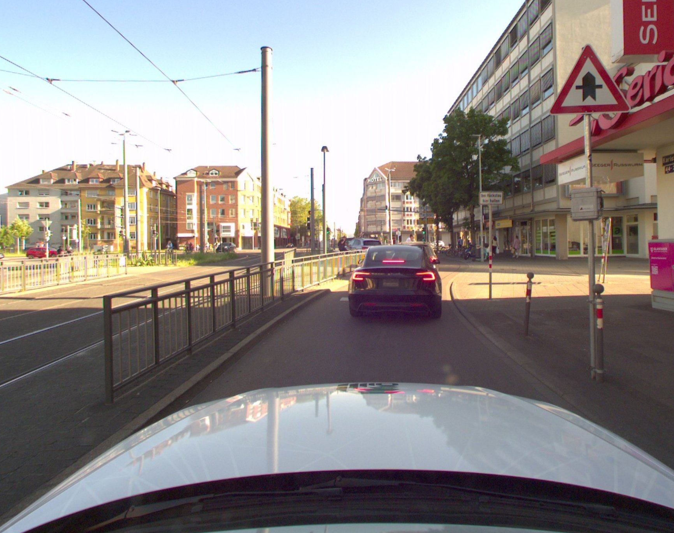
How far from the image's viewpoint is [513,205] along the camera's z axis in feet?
104

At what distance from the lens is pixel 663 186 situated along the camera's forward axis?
7226 mm

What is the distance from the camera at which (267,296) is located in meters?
8.08

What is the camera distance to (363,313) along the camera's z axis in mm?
7492

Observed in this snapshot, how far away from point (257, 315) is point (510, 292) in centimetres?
701

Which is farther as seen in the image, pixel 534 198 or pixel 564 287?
pixel 534 198

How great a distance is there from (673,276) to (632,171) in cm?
234

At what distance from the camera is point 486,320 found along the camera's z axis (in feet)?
22.4

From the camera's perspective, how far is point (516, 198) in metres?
30.9

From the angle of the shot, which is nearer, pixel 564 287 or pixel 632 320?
pixel 632 320

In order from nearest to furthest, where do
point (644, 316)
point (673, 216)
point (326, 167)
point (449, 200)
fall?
point (644, 316), point (673, 216), point (326, 167), point (449, 200)

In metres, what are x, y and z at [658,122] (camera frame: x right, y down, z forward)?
(5.38, -2.36, 5.80)

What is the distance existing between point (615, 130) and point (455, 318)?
4.43 metres

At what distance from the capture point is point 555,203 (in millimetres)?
24794

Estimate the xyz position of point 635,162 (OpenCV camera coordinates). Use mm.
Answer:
(6395, -2173, 7513)

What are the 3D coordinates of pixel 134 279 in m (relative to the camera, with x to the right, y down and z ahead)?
(-7.85, 0.45, 15.50)

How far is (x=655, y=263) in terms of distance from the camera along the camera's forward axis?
715 centimetres

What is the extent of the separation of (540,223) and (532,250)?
6.88 ft

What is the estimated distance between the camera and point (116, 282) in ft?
48.4

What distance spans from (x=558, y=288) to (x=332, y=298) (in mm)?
6668

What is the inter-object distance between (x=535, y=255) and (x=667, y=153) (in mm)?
22464

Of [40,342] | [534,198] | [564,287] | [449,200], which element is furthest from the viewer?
[449,200]
